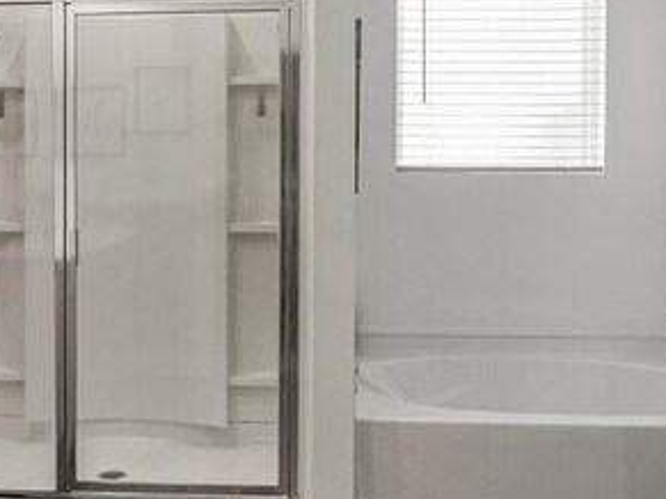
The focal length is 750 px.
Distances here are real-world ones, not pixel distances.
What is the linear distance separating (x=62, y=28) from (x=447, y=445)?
1.91m

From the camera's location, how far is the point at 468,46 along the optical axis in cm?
331

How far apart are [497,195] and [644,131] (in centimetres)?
66

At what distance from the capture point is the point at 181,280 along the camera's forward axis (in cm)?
277

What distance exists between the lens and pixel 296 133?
2.62 metres

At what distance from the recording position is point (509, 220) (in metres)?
3.35

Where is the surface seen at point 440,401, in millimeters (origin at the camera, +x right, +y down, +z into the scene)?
(413, 610, 3188)

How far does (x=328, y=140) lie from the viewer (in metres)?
2.23

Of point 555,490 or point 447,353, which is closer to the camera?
point 555,490

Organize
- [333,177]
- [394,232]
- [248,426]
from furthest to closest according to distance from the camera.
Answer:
[394,232], [248,426], [333,177]

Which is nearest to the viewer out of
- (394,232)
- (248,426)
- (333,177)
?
(333,177)

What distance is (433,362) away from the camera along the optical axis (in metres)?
3.21

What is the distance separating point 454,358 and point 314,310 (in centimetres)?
115

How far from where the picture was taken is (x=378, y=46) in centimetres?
325

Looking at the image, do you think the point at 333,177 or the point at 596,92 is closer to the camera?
the point at 333,177

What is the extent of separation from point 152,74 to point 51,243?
2.36ft

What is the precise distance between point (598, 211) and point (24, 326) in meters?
2.40

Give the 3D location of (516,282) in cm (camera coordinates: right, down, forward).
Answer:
(75, 13, 336)

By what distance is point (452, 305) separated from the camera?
3340 mm

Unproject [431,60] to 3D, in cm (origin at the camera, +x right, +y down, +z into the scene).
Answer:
(41, -82, 330)

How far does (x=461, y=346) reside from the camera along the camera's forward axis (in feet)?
11.0

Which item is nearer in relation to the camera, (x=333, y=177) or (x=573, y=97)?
(x=333, y=177)

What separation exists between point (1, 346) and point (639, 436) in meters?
2.17
